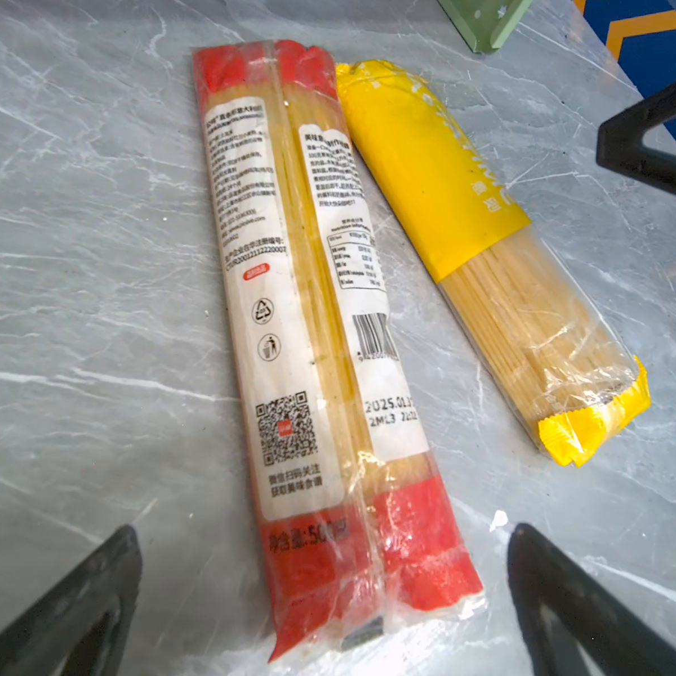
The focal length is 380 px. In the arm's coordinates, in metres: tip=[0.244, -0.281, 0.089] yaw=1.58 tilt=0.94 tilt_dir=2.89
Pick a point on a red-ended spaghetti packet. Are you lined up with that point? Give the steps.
Red-ended spaghetti packet: pixel (307, 435)
Spot straight below the gripper: (270, 538)
Error right in the image ≈ 0.009 m
Error up in the image ≈ 0.034 m
Image right, in the arm's axes = (cos(yaw), sin(yaw)) = (cos(1.58), sin(1.58)) = (-0.009, 1.000)
Image up, in the arm's axes = (-sin(yaw), cos(yaw)) = (-1.000, -0.009)
Move = error right * image right + error up * image up = 0.009 * (-0.009, 1.000) + 0.034 * (-1.000, -0.009) = (-0.034, 0.009) m
Target = tip + move = (0.244, -0.281) + (-0.034, 0.009) = (0.210, -0.272) m
Distance to move = sqrt((-0.034)^2 + 0.009^2) = 0.035 m
Lined up (within 0.02 m)? 0.035 >= 0.02, so no
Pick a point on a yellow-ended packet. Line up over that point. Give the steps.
Yellow-ended packet: pixel (570, 378)
Spot straight below the gripper: (270, 538)
Error right in the image ≈ 0.157 m
Error up in the image ≈ 0.070 m
Image right, in the arm's axes = (cos(yaw), sin(yaw)) = (cos(1.58), sin(1.58)) = (-0.009, 1.000)
Image up, in the arm's axes = (-sin(yaw), cos(yaw)) = (-1.000, -0.009)
Move = error right * image right + error up * image up = 0.157 * (-0.009, 1.000) + 0.070 * (-1.000, -0.009) = (-0.071, 0.156) m
Target = tip + move = (0.244, -0.281) + (-0.071, 0.156) = (0.173, -0.125) m
Distance to move = sqrt((-0.071)^2 + 0.156^2) = 0.171 m
Lined up before moving (within 0.02 m)? 0.171 >= 0.02, so no
